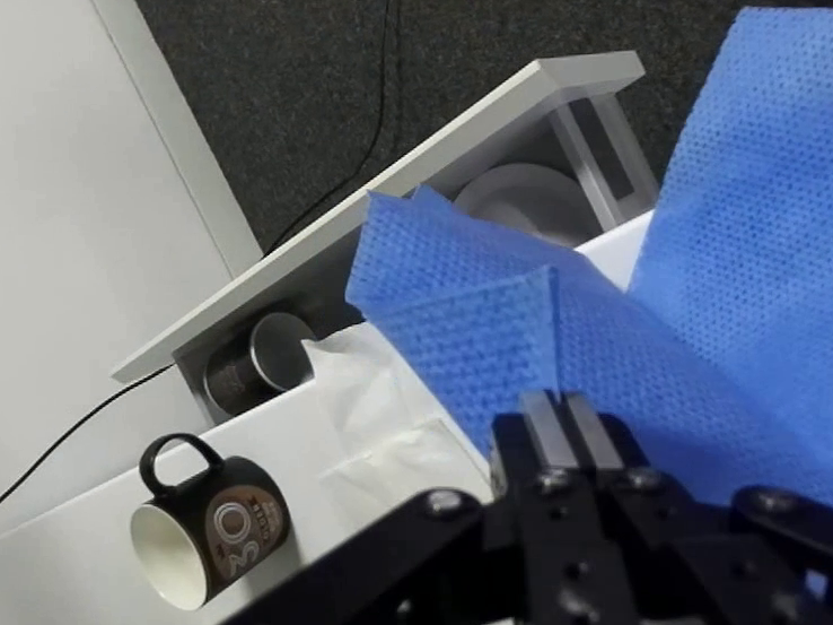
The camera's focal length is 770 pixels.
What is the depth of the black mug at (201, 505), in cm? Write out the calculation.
Real size ≈ 11.3 cm
Edges: (137, 553), (257, 465)
Size in pixels = √((257 − 137)² + (553 − 465)²) = 149 px
Distance from the camera = focal length × real size ÷ size in pixels = 770 × 11.3 ÷ 149 = 58.4 cm
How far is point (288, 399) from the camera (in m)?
0.581
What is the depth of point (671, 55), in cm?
120.4
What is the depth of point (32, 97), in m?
1.556
